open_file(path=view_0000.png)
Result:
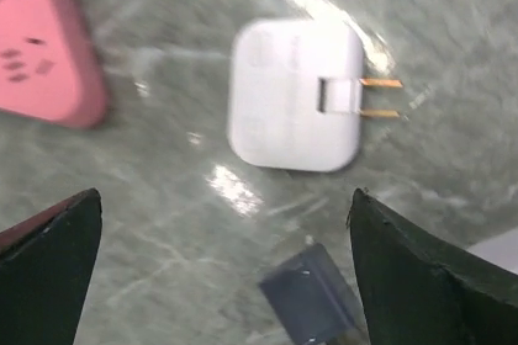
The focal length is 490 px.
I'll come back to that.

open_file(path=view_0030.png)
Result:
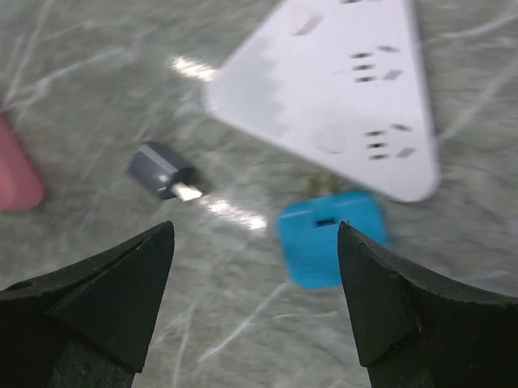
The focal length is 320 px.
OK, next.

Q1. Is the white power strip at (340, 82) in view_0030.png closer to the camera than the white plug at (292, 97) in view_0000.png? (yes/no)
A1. Yes

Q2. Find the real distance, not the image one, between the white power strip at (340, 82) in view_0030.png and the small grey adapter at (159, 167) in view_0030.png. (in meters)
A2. 0.125 meters

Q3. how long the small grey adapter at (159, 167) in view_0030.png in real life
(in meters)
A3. 0.052 meters

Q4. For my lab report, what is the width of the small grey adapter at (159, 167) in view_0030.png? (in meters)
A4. 0.032 meters

